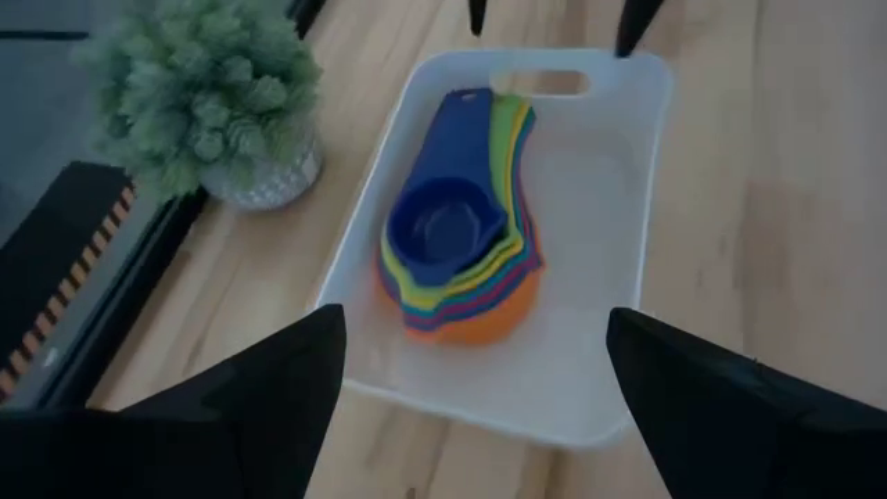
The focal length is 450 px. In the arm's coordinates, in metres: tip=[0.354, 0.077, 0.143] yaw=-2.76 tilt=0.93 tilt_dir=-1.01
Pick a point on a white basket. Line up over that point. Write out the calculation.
White basket: pixel (531, 387)
Where the gripper would land: (535, 435)
Error right in the image ≈ 0.000 m
Error up in the image ≈ 0.024 m
Image right, in the arm's axes = (cos(yaw), sin(yaw)) = (cos(-2.76), sin(-2.76)) = (-0.928, -0.372)
Image up, in the arm's axes = (-sin(yaw), cos(yaw)) = (0.372, -0.928)
Move = error right × image right + error up × image up = 0.000 × (-0.928, -0.372) + 0.024 × (0.372, -0.928) = (0.009, -0.022) m
Target = tip + move = (0.354, 0.077) + (0.009, -0.022) = (0.363, 0.055) m
Distance to move = √(0.009² + (-0.022)²) = 0.024 m
Lined up already (within 0.02 m)? 0.024 ≥ 0.02, so no
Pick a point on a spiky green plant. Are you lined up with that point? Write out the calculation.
Spiky green plant: pixel (201, 63)
Where the gripper would land: (535, 435)
Error right in the image ≈ -0.148 m
Error up in the image ≈ 0.171 m
Image right, in the arm's axes = (cos(yaw), sin(yaw)) = (cos(-2.76), sin(-2.76)) = (-0.928, -0.372)
Image up, in the arm's axes = (-sin(yaw), cos(yaw)) = (0.372, -0.928)
Move = error right × image right + error up × image up = -0.148 × (-0.928, -0.372) + 0.171 × (0.372, -0.928) = (0.201, -0.104) m
Target = tip + move = (0.354, 0.077) + (0.201, -0.104) = (0.555, -0.027) m
Distance to move = √(0.201² + (-0.104)²) = 0.226 m
Lined up (within 0.02 m)? 0.226 ≥ 0.02, so no
